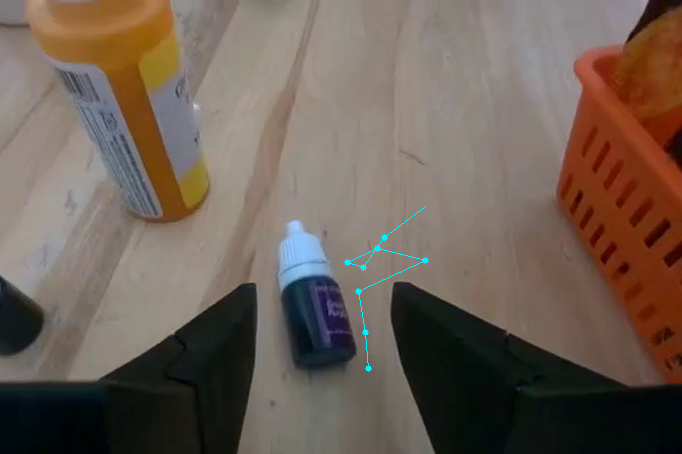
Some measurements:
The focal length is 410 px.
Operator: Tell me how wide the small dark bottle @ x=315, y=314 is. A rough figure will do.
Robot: around 2 cm
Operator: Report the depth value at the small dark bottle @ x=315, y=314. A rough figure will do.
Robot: around 12 cm
